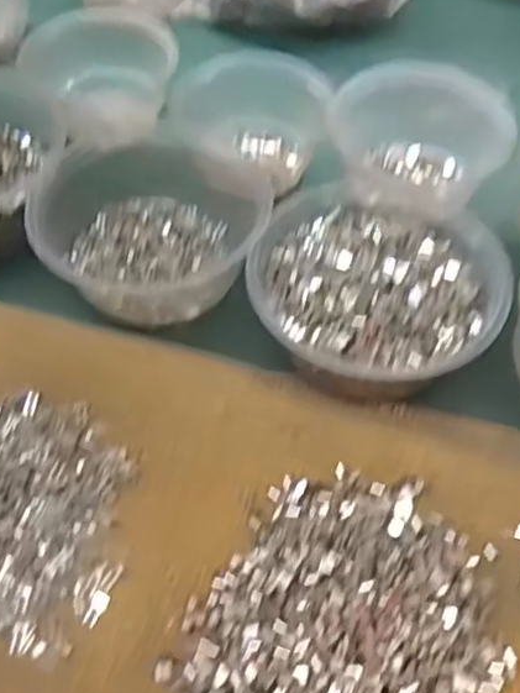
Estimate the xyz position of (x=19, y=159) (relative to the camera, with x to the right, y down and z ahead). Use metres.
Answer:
(-0.158, -0.122, 0.510)

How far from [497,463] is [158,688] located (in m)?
0.203

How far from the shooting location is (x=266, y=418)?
1.380 ft

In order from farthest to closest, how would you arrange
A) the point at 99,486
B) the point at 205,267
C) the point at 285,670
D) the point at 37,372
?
the point at 205,267
the point at 37,372
the point at 99,486
the point at 285,670

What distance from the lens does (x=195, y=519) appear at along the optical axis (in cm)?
37.8

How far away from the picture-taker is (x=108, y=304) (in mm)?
453

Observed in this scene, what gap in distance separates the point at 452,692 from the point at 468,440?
0.134 meters

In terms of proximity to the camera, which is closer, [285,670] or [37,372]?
[285,670]

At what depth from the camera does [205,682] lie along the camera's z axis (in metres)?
0.329

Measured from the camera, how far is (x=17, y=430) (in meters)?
0.398

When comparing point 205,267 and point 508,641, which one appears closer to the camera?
point 508,641

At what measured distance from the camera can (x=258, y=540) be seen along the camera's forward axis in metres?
0.370

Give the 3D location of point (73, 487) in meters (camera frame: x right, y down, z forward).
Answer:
(-0.092, 0.070, 0.383)

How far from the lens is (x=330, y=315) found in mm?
400

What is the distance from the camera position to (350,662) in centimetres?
33.0

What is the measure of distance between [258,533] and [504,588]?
0.117 metres

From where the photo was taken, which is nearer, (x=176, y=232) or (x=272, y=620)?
(x=272, y=620)

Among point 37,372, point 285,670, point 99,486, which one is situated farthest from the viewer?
point 37,372

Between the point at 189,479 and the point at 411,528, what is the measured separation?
0.368 feet

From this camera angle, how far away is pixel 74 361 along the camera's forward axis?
43.6 centimetres

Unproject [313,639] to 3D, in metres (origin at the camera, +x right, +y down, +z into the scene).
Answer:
(0.023, 0.127, 0.335)

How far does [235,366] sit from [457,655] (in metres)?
0.190
